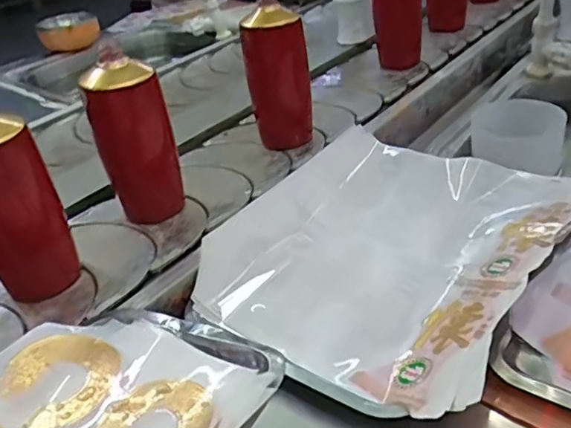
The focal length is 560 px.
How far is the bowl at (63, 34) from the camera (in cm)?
146.0
